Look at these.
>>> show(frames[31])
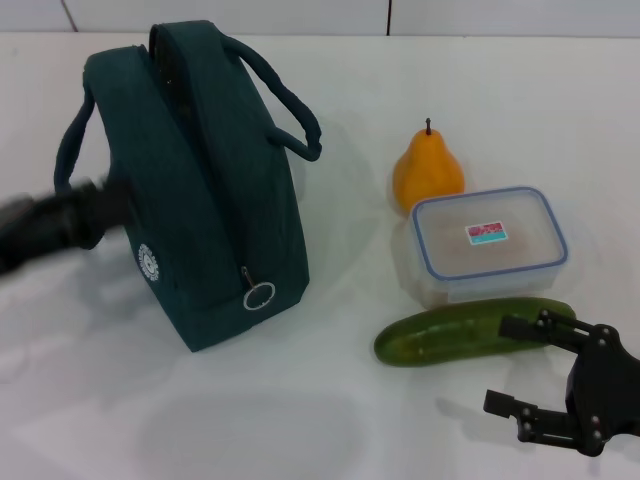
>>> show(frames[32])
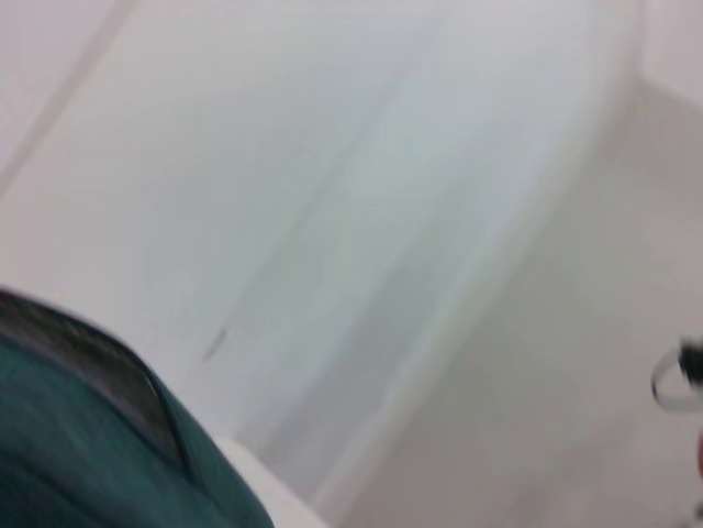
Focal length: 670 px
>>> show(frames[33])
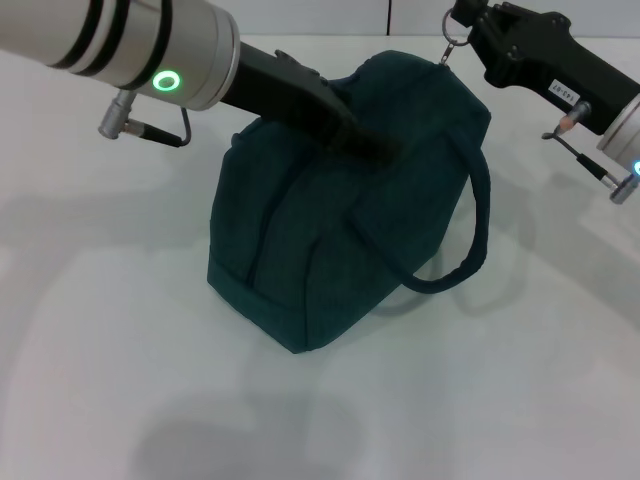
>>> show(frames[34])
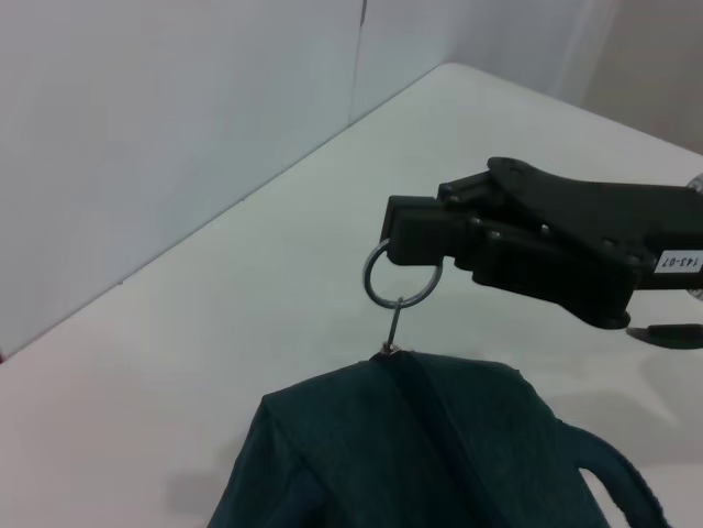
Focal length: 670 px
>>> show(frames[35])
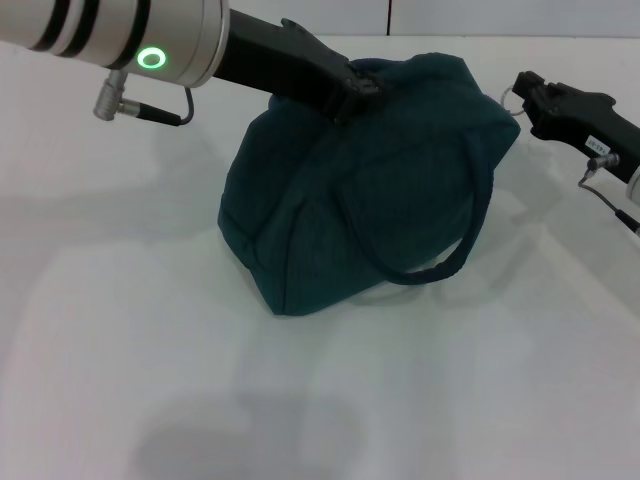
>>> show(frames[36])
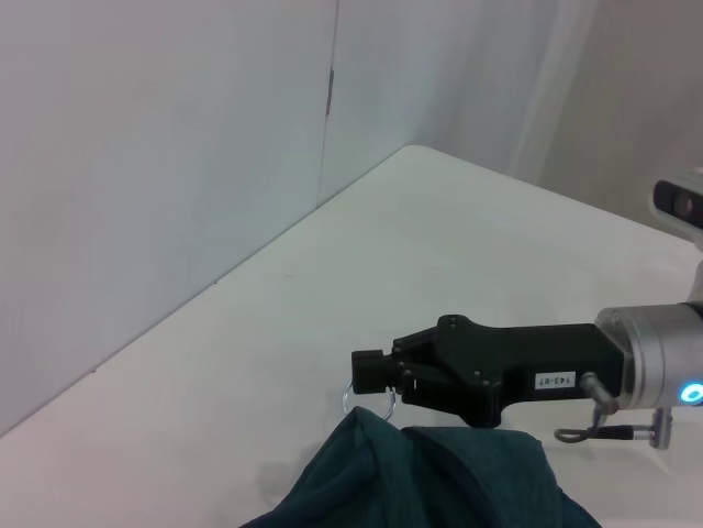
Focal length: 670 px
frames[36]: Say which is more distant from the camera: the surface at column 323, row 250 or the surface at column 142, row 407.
The surface at column 323, row 250

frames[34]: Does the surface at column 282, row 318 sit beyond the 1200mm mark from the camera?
No

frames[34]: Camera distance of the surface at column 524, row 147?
Around 667mm

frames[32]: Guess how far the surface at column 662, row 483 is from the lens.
Around 1509mm

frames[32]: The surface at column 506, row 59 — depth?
Around 971mm

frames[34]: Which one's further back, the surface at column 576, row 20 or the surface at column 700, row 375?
The surface at column 576, row 20

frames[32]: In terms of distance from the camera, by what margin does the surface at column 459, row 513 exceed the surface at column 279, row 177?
Around 842mm

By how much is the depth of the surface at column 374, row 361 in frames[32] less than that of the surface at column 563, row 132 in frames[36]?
198mm

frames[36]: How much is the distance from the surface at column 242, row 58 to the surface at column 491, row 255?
Around 320mm

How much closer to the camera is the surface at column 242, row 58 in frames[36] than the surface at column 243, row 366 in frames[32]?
410mm

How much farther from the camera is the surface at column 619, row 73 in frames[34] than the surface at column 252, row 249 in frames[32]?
592mm

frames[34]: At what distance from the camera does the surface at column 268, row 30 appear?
Around 467mm

